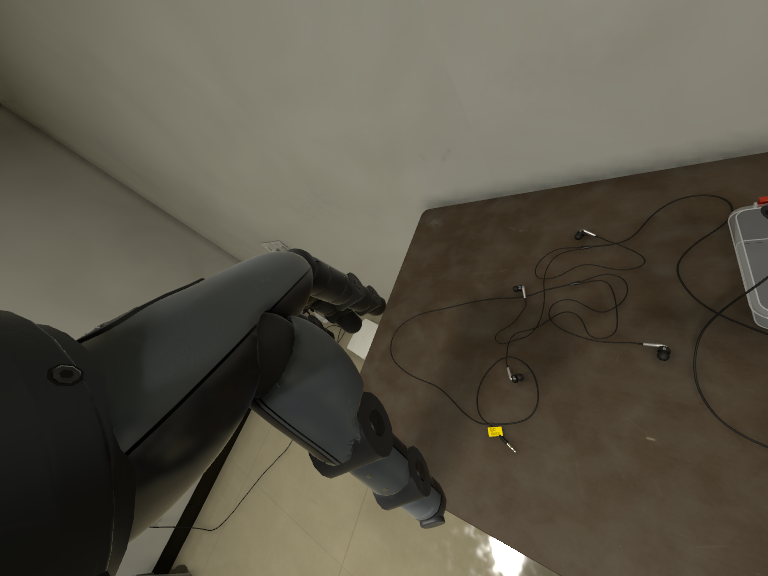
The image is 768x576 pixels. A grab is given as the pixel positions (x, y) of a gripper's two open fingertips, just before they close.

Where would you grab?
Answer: [[643, 361], [664, 339]]

